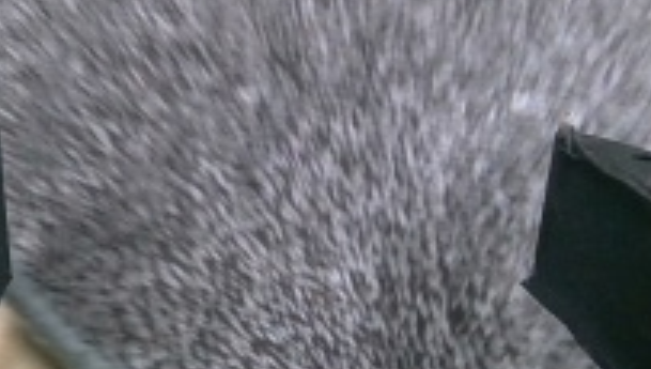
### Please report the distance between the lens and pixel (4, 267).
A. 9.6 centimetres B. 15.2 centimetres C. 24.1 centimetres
A.

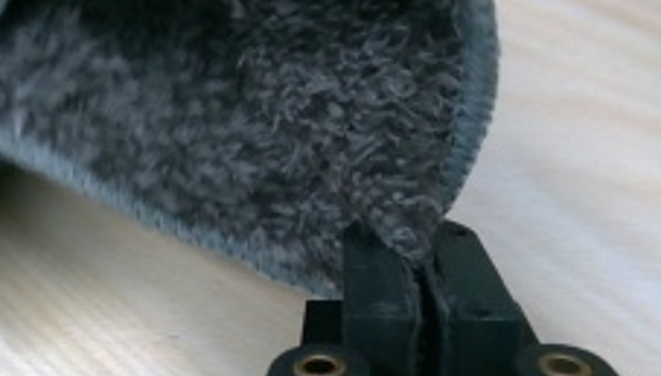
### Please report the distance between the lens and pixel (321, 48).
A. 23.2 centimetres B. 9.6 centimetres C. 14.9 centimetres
B.

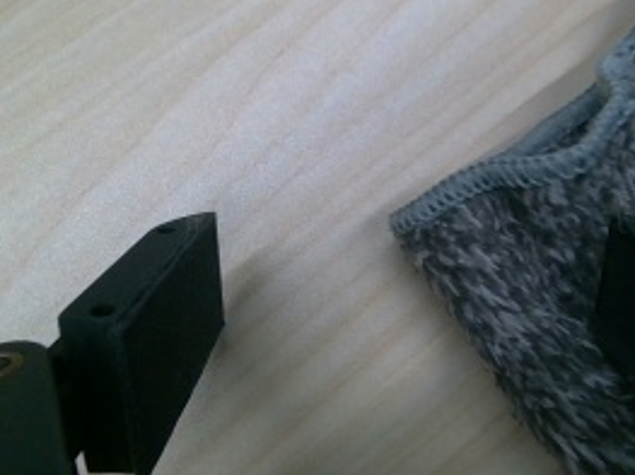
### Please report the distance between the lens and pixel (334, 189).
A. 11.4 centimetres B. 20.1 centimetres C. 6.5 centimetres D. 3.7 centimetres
A.

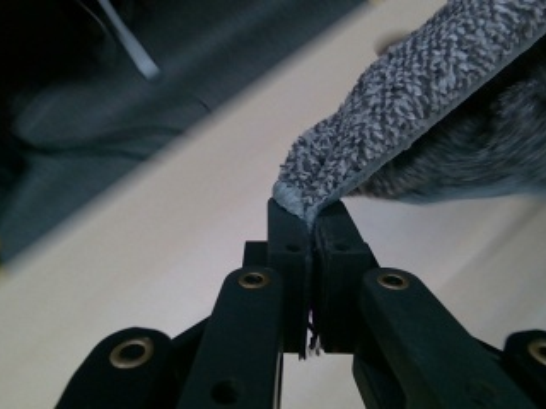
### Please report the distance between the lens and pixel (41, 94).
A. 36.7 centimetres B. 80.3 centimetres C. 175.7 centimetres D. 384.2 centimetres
C.

